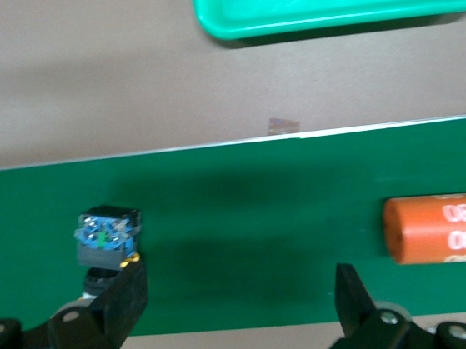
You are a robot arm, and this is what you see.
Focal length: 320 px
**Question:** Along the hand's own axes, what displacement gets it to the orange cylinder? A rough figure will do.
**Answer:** The fingertips need to go 14 cm to the right, 1 cm up and 5 cm forward.

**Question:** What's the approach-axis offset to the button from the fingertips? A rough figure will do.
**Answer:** Around 7 cm forward.

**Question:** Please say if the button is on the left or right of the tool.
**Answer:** That's left.

